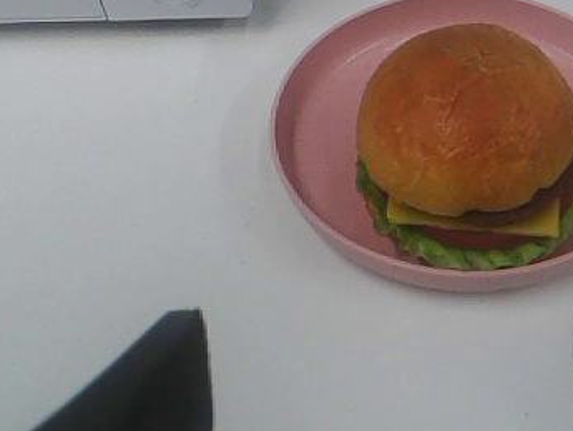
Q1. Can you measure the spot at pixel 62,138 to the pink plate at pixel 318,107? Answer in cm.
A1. 15

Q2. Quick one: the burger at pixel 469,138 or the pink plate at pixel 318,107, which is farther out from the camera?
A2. pink plate

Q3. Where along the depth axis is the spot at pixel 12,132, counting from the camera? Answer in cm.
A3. 50

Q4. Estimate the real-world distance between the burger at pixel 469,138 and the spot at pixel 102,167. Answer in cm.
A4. 23

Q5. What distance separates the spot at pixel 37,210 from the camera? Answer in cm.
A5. 47

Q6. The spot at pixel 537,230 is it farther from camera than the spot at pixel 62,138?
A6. nope

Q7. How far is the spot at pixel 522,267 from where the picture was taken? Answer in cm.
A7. 38

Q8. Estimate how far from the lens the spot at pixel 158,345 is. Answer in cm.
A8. 10

